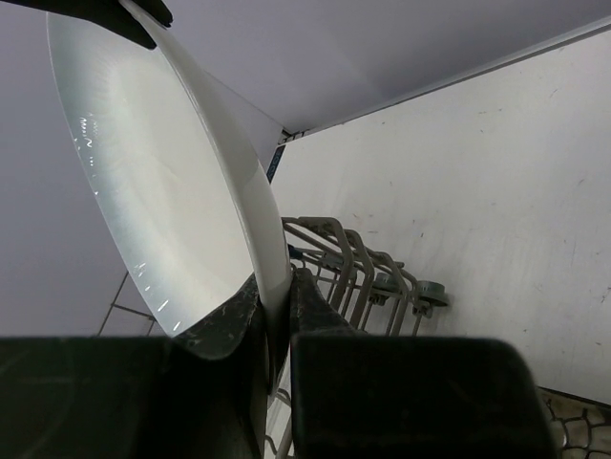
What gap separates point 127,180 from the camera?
24.6cm

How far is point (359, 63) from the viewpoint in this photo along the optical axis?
1.726 ft

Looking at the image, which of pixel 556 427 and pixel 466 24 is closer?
pixel 556 427

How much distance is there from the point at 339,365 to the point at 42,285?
61.6 cm

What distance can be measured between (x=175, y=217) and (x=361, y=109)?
468 millimetres

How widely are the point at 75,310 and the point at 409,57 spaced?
0.586 meters

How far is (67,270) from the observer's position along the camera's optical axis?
0.542m

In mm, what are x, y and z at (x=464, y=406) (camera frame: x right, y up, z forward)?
(13, -14, 29)

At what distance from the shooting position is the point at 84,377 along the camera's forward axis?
3.1 cm

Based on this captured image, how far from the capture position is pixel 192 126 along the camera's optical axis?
18.0cm

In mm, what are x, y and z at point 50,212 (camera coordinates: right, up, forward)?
(-355, 29, 531)

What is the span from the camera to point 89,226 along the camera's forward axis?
56.0cm

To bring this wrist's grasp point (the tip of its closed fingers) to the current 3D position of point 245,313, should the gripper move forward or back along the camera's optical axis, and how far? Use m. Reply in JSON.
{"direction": "back", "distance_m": 0.056}

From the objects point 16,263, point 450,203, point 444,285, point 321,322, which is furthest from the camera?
point 16,263

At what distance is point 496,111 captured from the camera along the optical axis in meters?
0.373

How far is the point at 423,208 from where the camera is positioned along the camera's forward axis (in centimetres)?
39.5

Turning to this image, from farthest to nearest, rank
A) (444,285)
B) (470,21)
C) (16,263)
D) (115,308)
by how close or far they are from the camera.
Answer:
(115,308), (16,263), (470,21), (444,285)

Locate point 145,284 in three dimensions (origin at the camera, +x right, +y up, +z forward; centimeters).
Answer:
(-10.9, -3.7, 26.8)

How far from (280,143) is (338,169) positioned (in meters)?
0.251

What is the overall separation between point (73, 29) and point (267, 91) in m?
0.514

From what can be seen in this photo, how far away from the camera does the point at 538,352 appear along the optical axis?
0.857 ft

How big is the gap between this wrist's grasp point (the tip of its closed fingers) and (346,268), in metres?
0.074

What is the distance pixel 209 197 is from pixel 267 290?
103 millimetres

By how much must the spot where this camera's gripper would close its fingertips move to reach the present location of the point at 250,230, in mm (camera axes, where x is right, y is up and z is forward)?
(-8, 17, -44)

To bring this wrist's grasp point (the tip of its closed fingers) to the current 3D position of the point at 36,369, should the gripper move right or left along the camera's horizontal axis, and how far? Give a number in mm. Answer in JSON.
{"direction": "left", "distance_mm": 17}
